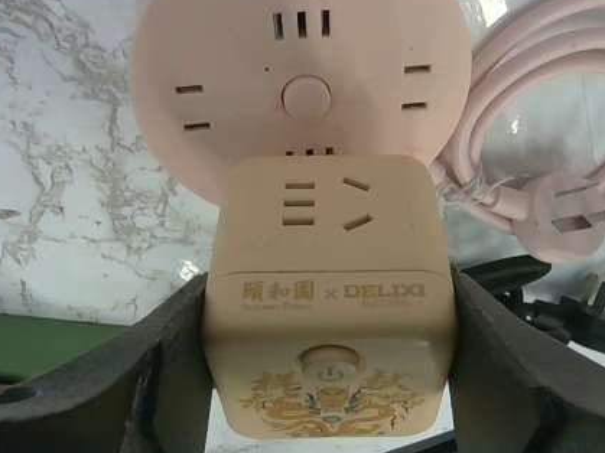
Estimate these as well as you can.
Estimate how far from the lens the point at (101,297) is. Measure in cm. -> 26.2 cm
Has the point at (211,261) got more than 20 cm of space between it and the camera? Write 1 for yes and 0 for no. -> 0
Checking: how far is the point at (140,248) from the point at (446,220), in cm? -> 13.3 cm
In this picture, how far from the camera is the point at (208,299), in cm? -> 12.2 cm
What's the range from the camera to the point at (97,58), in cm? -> 18.3 cm
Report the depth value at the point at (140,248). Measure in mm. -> 243 mm
